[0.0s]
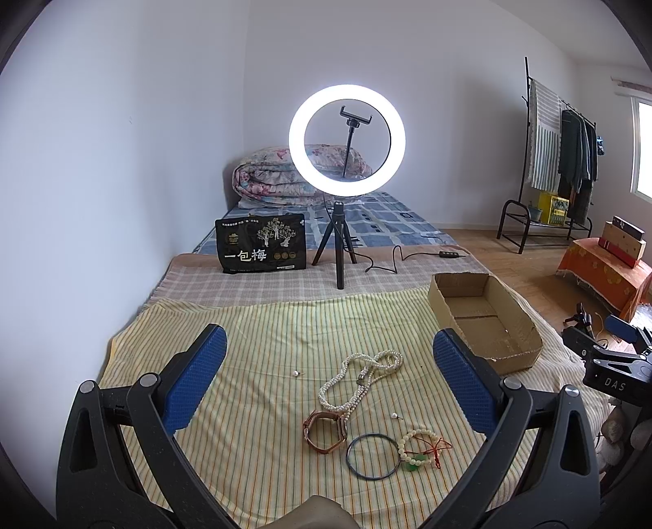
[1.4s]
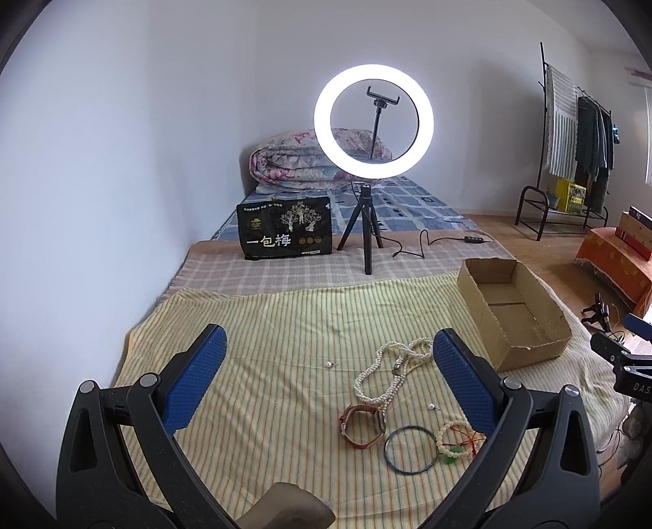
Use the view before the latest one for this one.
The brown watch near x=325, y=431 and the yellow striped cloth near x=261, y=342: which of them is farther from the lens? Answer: The yellow striped cloth
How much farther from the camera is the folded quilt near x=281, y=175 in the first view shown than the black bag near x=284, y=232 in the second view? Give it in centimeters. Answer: 61.3 cm
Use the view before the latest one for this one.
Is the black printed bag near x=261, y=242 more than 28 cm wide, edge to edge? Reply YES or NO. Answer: NO
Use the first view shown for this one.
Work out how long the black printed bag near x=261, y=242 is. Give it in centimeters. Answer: 23.3 cm
